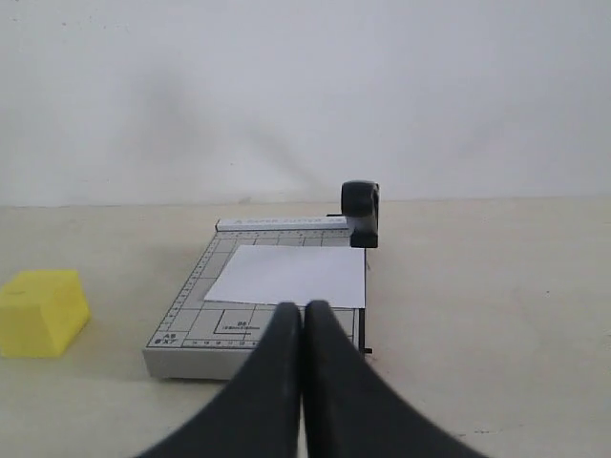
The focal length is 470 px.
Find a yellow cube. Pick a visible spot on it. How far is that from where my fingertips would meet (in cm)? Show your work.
Where the fingertips would meet: at (301, 334), depth ≈ 12.0 cm
Yellow cube: at (43, 302), depth ≈ 42.3 cm
Ahead = object depth - fingertip depth = 42.3 - 12.0 = 30.3 cm
Right of the fingertips ≈ -23.1 cm
Down from the fingertips ≈ 5.2 cm
Straight-line distance = sqrt(ahead^2 + right^2 + down^2) = sqrt(30.3^2 + (-23.1)^2 + 5.2^2) = 38.5 cm
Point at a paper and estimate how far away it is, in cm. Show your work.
Position in the image: (262, 274)
Edge pixels: (220, 275), (364, 277)
Apparent size = sqrt((364 - 220)^2 + (277 - 275)^2) = 144 px
Real size ≈ 14.4 cm
Depth = focal length * real size / apparent size = 470 * 14.4 / 144 = 47.0 cm
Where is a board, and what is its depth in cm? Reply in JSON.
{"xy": [202, 339], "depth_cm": 39.1}
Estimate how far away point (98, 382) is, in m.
0.409
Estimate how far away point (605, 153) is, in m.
0.619
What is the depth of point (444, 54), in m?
0.593
